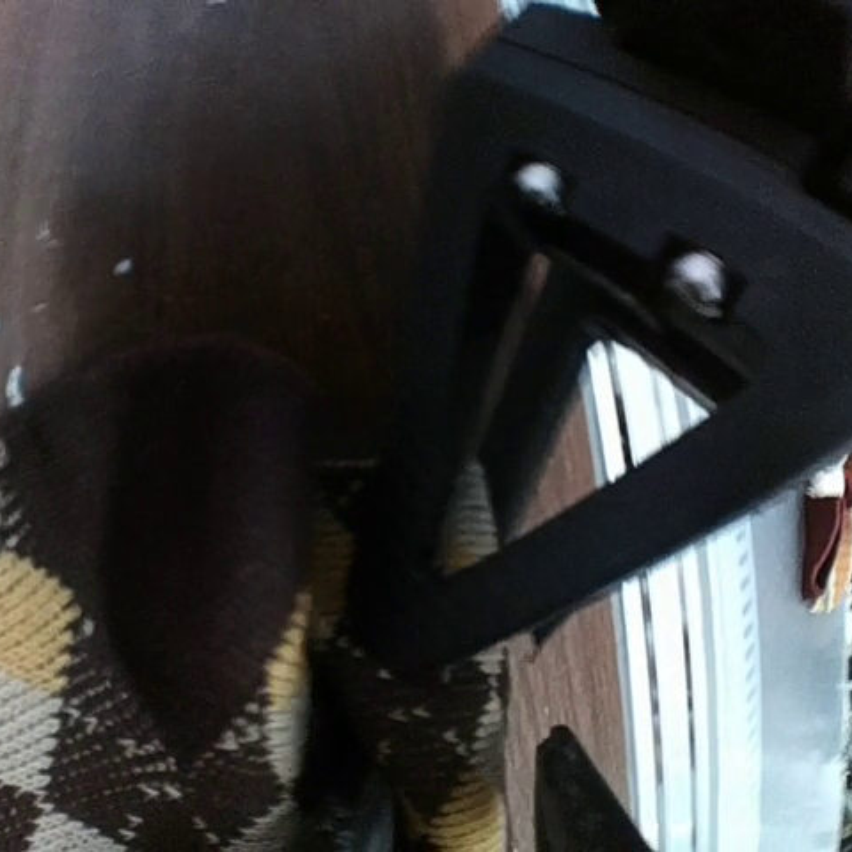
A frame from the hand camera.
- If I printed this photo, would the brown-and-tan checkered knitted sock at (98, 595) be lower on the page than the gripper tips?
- no
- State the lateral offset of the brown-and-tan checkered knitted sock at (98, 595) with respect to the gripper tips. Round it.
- 0.05m to the left
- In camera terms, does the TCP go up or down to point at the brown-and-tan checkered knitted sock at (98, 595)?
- up
